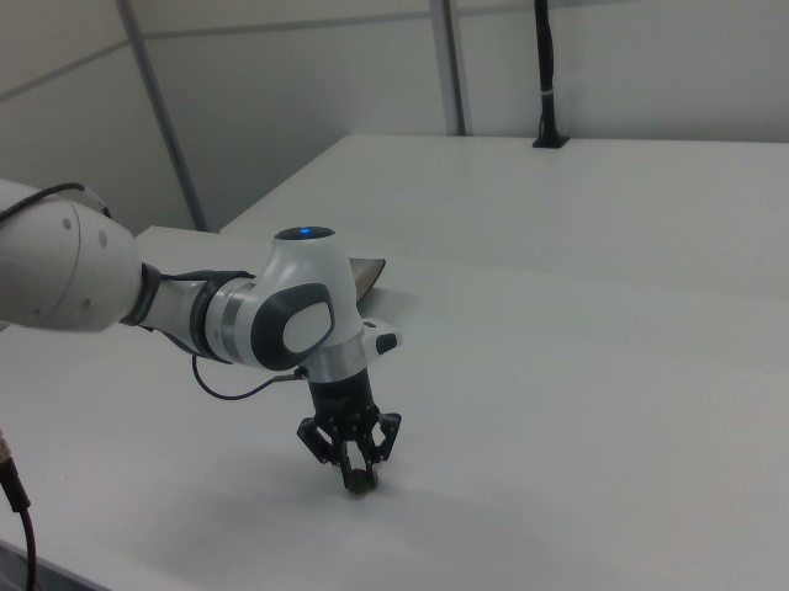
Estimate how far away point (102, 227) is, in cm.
60.4
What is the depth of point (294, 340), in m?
0.780
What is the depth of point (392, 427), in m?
0.927
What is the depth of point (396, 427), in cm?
93.0
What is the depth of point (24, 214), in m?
0.550
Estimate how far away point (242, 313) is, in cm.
77.0
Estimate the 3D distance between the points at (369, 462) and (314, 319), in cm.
25.2
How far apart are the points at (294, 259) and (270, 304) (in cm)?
6.5
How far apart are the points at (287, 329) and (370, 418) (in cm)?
21.2
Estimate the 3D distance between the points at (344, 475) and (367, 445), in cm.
6.3
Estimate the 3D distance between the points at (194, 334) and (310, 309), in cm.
13.5
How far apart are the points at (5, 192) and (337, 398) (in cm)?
45.2
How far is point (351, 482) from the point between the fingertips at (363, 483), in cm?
1.5
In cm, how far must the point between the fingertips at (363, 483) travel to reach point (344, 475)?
3.1
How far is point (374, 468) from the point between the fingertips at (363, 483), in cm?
3.7
